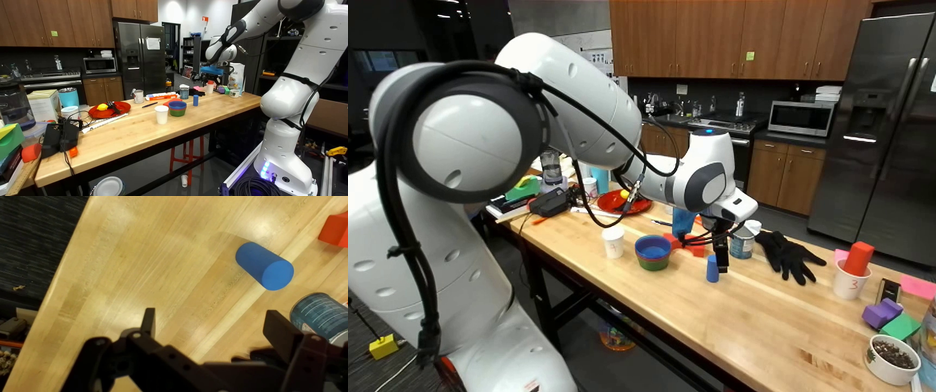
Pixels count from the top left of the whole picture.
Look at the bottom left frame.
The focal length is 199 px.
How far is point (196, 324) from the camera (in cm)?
34.9
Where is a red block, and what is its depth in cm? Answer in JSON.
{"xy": [334, 230], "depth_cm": 26.1}
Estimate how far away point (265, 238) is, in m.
0.281
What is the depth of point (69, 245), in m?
0.266
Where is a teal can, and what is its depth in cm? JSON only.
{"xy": [321, 315], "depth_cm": 29.5}
